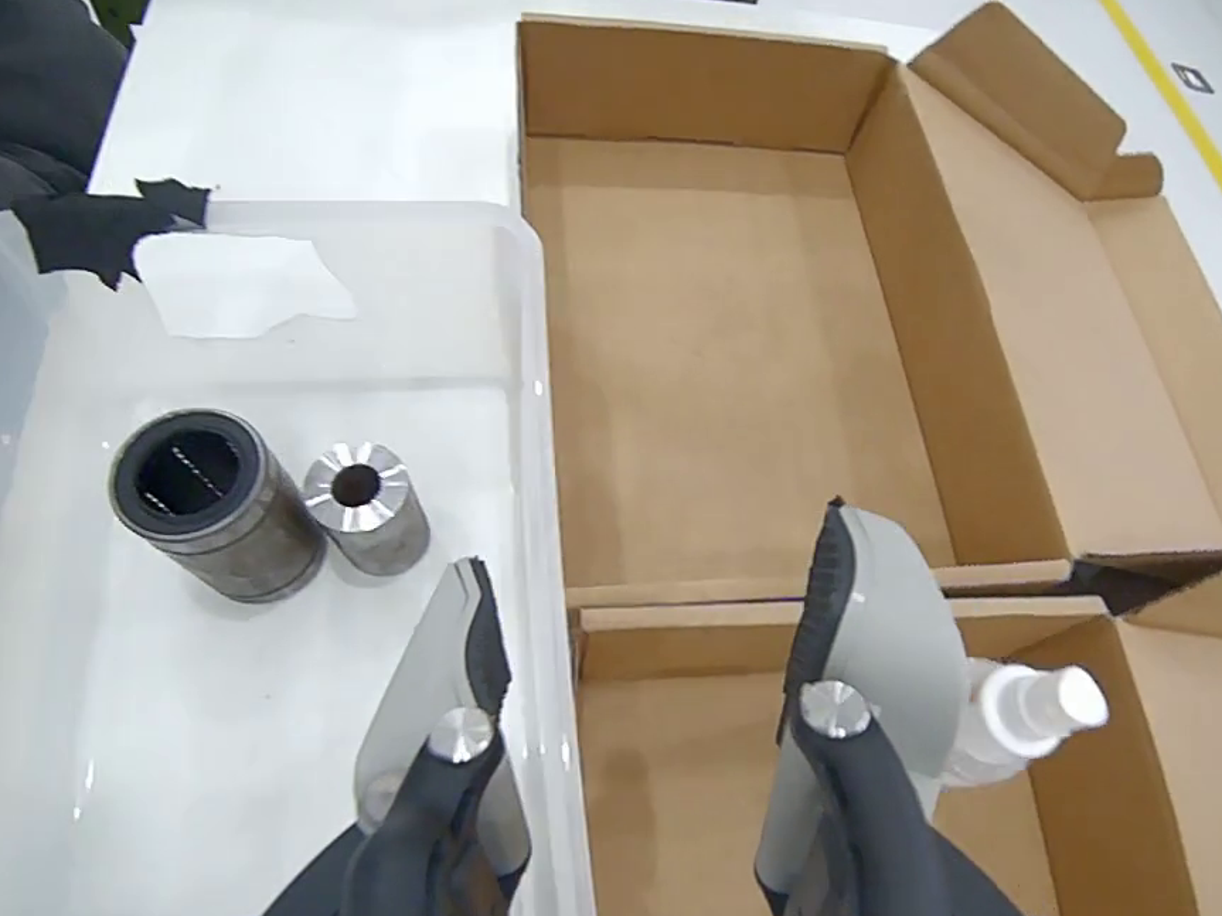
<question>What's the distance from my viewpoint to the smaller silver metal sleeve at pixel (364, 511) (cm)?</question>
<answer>The depth is 25.4 cm.</answer>
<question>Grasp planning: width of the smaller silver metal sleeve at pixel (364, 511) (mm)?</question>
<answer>Something like 36 mm.</answer>
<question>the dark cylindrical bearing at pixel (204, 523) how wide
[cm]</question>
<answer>Around 5.2 cm, I'd say.</answer>
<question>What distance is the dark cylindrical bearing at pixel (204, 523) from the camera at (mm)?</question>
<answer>It's about 225 mm away.</answer>
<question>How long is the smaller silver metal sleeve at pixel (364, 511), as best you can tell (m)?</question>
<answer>Probably 0.058 m.</answer>
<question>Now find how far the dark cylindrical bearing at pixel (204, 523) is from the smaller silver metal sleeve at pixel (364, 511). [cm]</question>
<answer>Around 5.1 cm, point to point.</answer>
